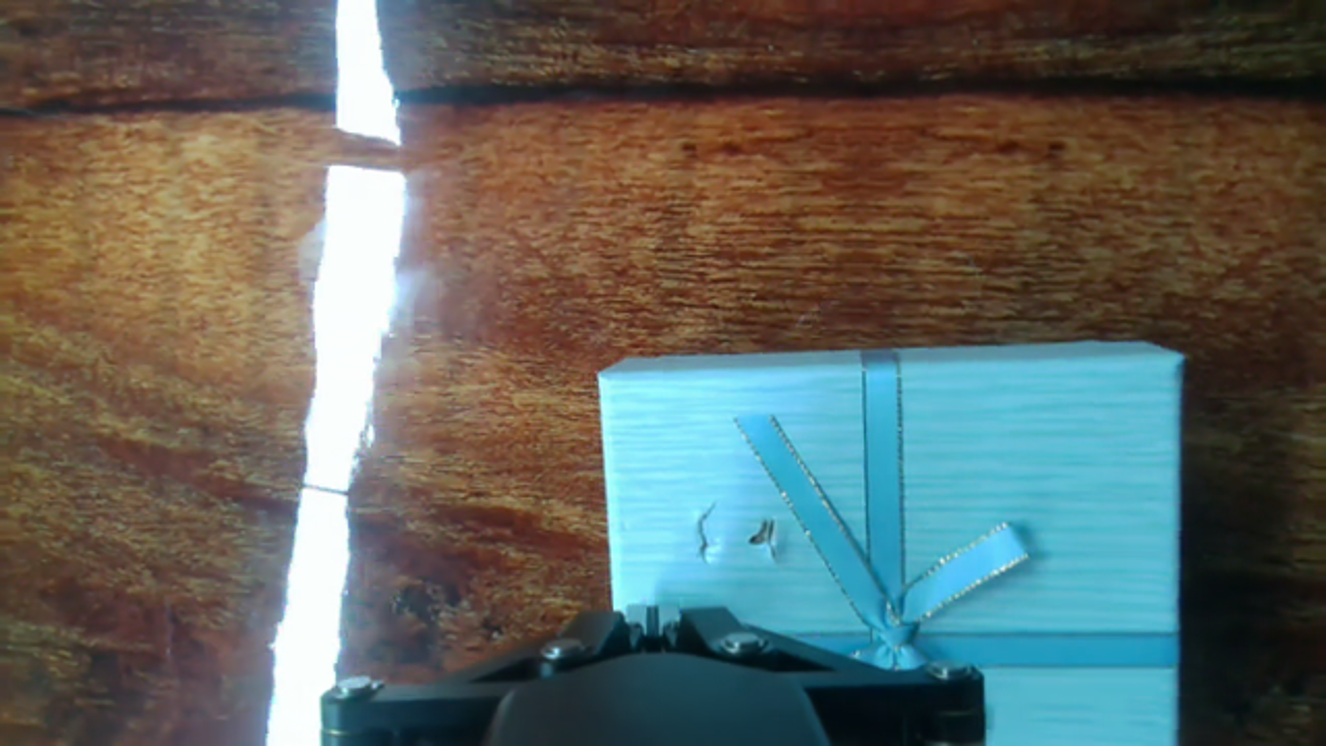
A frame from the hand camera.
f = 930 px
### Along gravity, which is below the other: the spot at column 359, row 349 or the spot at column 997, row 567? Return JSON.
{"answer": "spot at column 359, row 349"}

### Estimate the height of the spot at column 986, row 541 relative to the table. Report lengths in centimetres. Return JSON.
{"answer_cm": 8.4}

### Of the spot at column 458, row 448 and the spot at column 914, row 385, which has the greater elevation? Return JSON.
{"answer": "spot at column 914, row 385"}

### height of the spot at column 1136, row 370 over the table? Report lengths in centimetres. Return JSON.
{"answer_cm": 7.2}

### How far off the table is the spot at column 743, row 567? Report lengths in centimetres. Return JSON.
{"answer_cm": 9.6}

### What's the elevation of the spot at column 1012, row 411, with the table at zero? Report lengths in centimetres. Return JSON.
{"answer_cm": 8.0}

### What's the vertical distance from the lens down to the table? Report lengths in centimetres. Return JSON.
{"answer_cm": 32.7}

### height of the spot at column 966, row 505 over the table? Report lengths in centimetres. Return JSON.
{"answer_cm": 8.4}

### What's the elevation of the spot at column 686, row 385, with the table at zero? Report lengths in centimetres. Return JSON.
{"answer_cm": 9.7}

